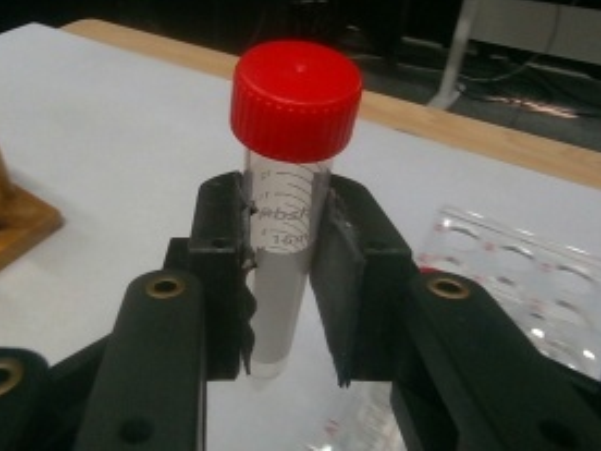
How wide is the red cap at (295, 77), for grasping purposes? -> Roughly 0.017 m
